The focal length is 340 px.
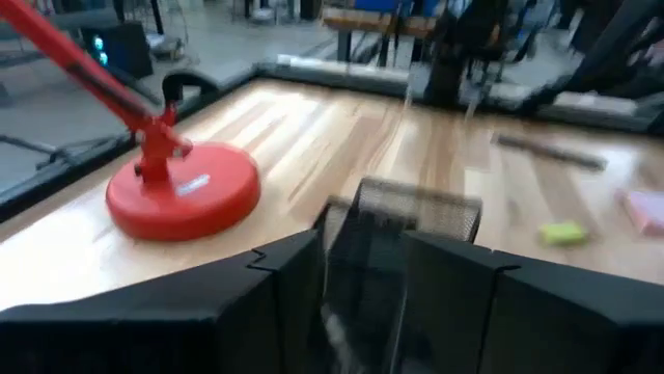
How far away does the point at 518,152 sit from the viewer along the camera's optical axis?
0.48 metres

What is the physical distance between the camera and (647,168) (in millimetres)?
454

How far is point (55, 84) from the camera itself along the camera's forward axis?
2.81 metres

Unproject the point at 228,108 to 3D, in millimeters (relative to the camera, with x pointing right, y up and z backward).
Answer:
(-177, 136, -564)

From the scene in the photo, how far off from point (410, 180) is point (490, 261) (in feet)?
1.12

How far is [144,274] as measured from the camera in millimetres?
273

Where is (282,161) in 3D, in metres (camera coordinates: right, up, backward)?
(-0.066, 0.036, -0.430)

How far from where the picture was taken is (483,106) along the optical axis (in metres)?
0.59

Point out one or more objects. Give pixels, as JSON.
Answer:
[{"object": "organizer", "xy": [416, 212]}]

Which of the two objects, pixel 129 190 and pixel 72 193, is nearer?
pixel 129 190

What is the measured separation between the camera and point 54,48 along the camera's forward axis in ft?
0.91

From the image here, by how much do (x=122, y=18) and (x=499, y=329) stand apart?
13.262ft

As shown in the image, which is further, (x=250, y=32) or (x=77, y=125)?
(x=250, y=32)

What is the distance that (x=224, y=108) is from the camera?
56.3cm

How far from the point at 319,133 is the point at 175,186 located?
234 millimetres

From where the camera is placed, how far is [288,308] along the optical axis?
0.07 m

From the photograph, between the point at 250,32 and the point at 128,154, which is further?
the point at 250,32

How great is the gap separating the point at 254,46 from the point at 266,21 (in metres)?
1.36
